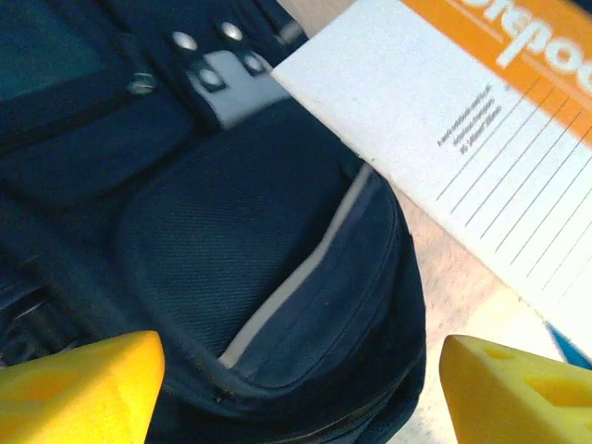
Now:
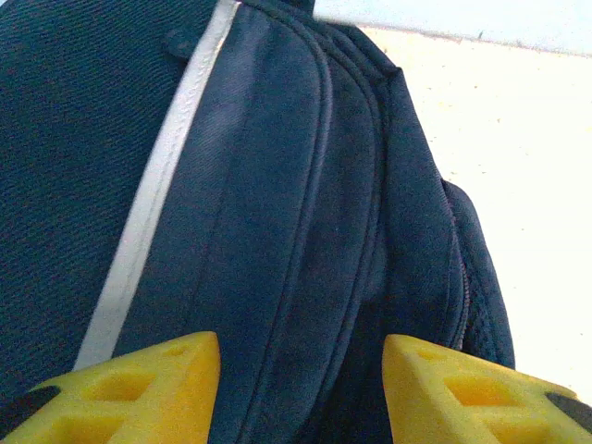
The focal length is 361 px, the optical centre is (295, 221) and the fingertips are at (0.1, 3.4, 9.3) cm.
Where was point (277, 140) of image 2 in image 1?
[372, 231]
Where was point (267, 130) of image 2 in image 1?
[369, 226]
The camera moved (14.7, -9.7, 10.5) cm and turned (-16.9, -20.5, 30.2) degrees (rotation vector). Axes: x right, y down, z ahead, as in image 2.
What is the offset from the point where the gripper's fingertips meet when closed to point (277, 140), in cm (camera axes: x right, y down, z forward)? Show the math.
Same point in image 1: (372, 231)
Lens distortion: small
Without the rotation = (372, 231) rotated by (16.9, 20.5, -30.2) degrees = (490, 30)
Shift in x = 490 - 277 = 213 px
Pixels from centre = 490 - 295 = 195 px
Depth = (focal length × move right - pixels from centre × move ahead) / shift = (361 × 14.7 - 195 × 10.5) / 213 = (5306.7 - 2047.5) / 213 = 3259.2 / 213 = 15.3 cm
Right of the camera = (x - centre x) × depth / focal length = (277 - 295) × 15.3 / 361 = -0.8 cm
Down from the camera = (y - centre y) × depth / focal length = (140 - 221) × 15.3 / 361 = -3.4 cm
From the fingertips = (right, down, depth) - fingertips = (-0.8, -3.4, 15.3) - (0.1, 3.4, 9.3) = (-0.9, -6.8, 6.0) cm
Between the fingers? no
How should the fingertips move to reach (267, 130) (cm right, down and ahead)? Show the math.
Same point in image 1: (369, 226)
Lens distortion: small
Without the rotation = (369, 226) rotated by (16.9, 20.5, -30.2) degrees = (484, 27)
Shift in x = 484 - 267 = 217 px
Pixels from centre = 484 - 295 = 189 px
Depth = (focal length × move right - pixels from centre × move ahead) / shift = (361 × 14.7 - 189 × 10.5) / 217 = (5306.7 - 1984.5) / 217 = 3322.2 / 217 = 15.3 cm
Right of the camera = (x - centre x) × depth / focal length = (267 - 295) × 15.3 / 361 = -1.2 cm
Down from the camera = (y - centre y) × depth / focal length = (130 - 221) × 15.3 / 361 = -3.9 cm
From the fingertips = (right, down, depth) - fingertips = (-1.2, -3.9, 15.3) - (0.1, 3.4, 9.3) = (-1.3, -7.3, 6.0) cm
Between the fingers? no
